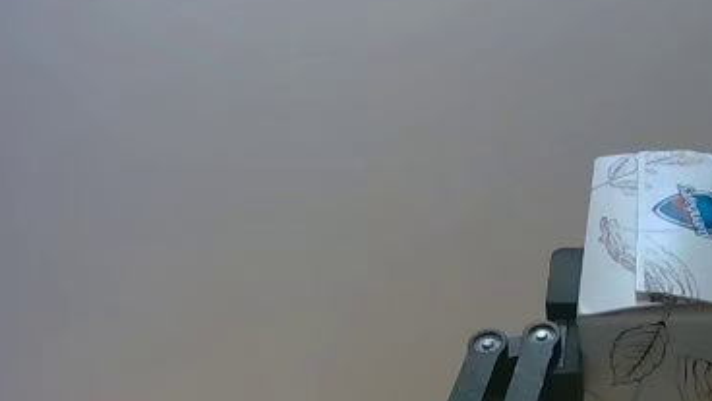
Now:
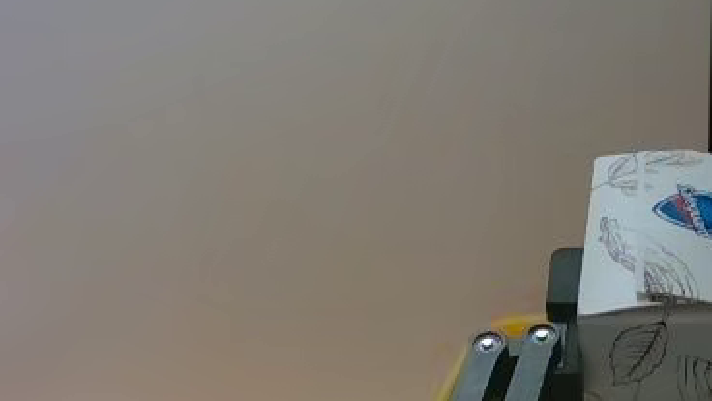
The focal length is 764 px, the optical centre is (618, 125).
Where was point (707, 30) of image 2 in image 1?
out of view
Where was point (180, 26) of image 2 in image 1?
[484, 187]
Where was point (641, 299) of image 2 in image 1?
moved
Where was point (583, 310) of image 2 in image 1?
moved
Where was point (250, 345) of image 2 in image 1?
out of view
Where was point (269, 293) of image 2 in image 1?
out of view
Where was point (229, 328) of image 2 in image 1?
out of view
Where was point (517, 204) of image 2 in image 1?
out of view
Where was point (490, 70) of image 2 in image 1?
out of view
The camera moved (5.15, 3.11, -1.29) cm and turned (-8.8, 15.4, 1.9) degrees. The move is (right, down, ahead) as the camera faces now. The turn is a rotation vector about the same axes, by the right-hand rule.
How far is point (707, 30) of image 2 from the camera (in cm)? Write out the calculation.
Match in image 1: out of view, so can't triangulate
Estimated depth: about 44.4 cm
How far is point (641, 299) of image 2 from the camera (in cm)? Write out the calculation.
Match in image 1: it moved, so can't triangulate
Estimated depth: about 15.0 cm
